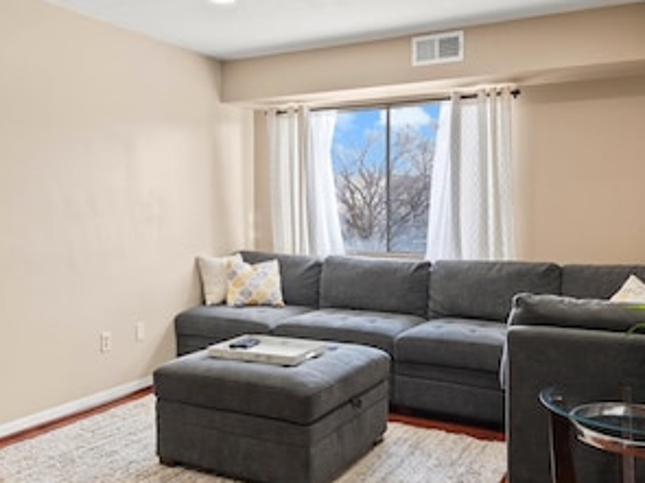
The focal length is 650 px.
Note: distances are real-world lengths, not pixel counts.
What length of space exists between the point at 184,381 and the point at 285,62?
291 centimetres

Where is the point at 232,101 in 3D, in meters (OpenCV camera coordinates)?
(-0.75, -1.17, 5.36)

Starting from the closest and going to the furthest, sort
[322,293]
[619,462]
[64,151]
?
[619,462] → [64,151] → [322,293]

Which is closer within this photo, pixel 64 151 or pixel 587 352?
pixel 587 352

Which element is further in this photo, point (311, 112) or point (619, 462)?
point (311, 112)

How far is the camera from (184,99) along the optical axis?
493 centimetres

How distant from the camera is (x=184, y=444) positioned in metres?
3.10

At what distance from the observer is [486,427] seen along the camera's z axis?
3821 mm

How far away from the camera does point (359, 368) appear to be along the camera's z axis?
3192 mm

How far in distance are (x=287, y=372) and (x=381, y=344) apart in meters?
1.22

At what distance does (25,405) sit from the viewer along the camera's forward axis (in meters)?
3.71

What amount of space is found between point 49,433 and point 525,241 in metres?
3.32

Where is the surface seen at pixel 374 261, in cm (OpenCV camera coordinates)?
(39, 14, 494)

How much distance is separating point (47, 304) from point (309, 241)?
2.28 metres

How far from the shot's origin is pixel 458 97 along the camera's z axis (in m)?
4.84

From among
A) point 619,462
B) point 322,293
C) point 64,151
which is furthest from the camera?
point 322,293

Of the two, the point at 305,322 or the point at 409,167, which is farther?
the point at 409,167

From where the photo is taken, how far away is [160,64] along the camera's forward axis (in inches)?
184

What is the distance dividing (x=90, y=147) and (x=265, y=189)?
6.25 feet

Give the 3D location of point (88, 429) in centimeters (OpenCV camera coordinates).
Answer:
(-131, 104, 368)

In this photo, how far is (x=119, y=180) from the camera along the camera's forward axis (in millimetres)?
4341

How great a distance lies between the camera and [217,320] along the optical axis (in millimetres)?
4674

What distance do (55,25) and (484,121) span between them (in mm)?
2945
